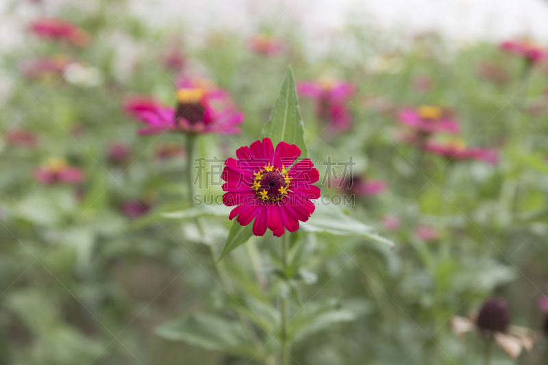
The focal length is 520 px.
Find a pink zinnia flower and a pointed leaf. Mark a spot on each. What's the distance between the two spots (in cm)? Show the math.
Pink zinnia flower: pixel (194, 113), depth ~ 28.9 cm
Pointed leaf: pixel (209, 333), depth ~ 30.0 cm
Difference across the image ~ 12.6 cm
Depth difference = 30.0 - 28.9 = 1.1 cm
Straight-line distance = sqrt(difference across the image**2 + depth difference**2) = sqrt(12.6**2 + 1.1**2) = 12.6 cm
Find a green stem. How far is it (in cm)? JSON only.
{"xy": [190, 165], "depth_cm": 28.4}
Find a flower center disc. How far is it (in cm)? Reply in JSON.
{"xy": [271, 183], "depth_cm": 23.0}
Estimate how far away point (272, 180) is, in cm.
23.0
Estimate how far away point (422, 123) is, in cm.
42.1
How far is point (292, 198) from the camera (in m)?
0.23
